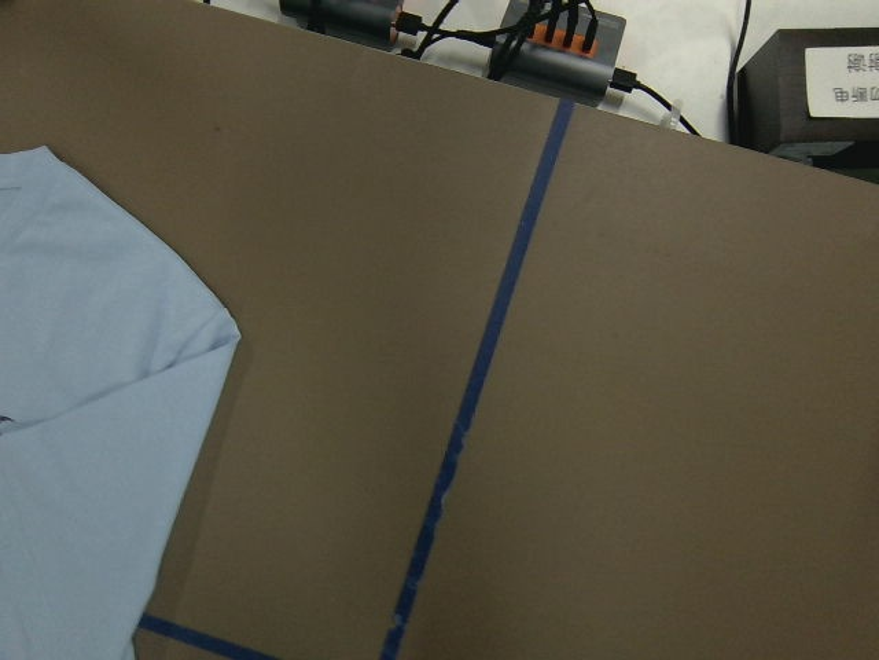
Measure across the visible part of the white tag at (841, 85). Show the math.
Real size ≈ 4.9 cm
Edge pixels: (841, 47), (841, 116)
Size in pixels = 116 - 47 = 69 px
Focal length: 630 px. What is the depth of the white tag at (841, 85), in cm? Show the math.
Depth = focal length * real size / size in pixels = 630 * 4.9 / 69 = 44.7 cm
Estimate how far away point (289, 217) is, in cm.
41.8
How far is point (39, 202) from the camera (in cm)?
42.6
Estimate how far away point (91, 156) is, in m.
0.427
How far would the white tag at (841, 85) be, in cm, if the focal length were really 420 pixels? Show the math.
Depth = focal length * real size / size in pixels = 420 * 4.9 / 69 = 29.8 cm
